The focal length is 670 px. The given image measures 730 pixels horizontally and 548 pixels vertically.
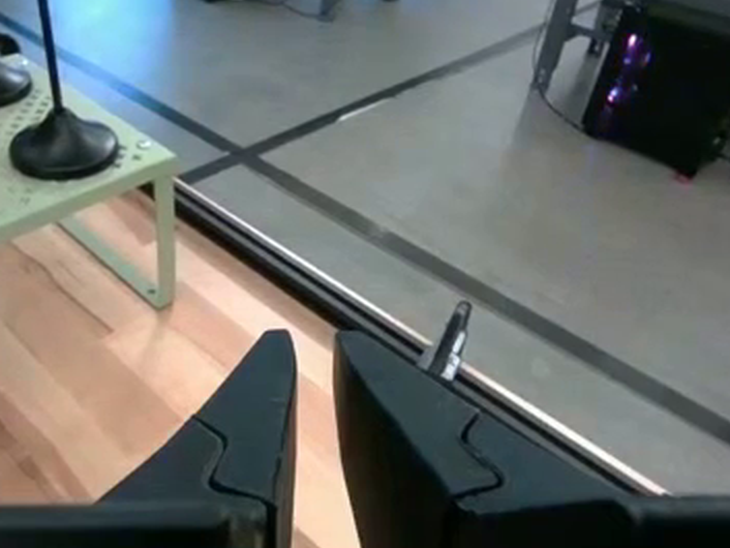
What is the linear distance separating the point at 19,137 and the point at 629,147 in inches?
103.21

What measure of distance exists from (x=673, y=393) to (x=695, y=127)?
1197 millimetres

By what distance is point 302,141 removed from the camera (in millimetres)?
2427

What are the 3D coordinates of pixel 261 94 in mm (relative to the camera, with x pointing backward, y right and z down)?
(-2677, -424, -732)

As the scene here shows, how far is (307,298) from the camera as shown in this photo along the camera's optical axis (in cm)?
53.6

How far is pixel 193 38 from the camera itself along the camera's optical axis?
304.8 cm

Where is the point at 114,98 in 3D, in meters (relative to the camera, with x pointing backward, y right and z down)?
(-2.523, -0.990, -0.697)

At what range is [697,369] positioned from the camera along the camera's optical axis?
182.4cm

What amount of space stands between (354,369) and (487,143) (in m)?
2.597

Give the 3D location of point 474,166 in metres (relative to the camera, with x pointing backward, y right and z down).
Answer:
(-2.450, 0.375, -0.383)

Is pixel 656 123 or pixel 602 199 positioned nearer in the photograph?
pixel 602 199

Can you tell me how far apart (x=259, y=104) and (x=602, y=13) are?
1.389m

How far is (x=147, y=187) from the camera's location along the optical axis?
0.612 meters

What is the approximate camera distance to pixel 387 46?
3209 mm

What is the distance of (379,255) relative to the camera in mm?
1980

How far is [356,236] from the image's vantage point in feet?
6.681

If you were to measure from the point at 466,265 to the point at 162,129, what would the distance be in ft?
3.952

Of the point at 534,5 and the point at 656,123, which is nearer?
the point at 656,123

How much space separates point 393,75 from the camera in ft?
9.738

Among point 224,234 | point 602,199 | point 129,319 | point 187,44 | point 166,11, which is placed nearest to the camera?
point 129,319

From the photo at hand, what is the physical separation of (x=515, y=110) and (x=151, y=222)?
8.142 ft

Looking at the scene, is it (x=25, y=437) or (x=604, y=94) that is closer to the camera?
(x=25, y=437)

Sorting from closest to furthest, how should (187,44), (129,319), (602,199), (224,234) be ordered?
(129,319) → (224,234) → (602,199) → (187,44)
